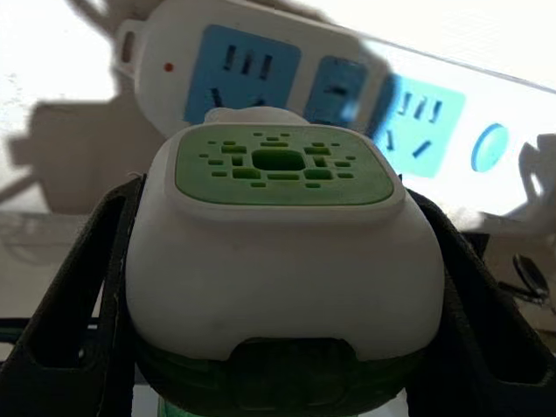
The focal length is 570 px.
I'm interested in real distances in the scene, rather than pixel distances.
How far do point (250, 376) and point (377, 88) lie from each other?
0.531ft

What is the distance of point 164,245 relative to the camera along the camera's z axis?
3.22 inches

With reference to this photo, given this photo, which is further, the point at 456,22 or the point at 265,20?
the point at 456,22

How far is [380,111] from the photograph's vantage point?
0.225 meters

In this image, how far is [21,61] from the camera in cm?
21.3

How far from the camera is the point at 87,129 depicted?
229mm

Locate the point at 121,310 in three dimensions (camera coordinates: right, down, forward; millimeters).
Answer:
(-24, 16, 86)

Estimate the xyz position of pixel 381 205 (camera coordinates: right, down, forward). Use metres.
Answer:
(0.015, 0.000, 0.087)

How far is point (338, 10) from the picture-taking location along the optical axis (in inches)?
8.99

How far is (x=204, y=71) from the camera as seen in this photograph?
0.657 ft

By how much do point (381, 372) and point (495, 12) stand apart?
202 millimetres

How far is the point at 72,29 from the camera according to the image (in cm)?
21.2

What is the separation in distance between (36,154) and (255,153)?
0.535 feet

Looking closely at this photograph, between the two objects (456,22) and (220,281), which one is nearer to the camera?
(220,281)

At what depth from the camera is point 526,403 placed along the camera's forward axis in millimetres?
75

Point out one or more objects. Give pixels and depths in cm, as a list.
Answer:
- power strip (358, 107): 22.1 cm

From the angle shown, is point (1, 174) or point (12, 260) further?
point (12, 260)

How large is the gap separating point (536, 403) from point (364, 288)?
2.6cm
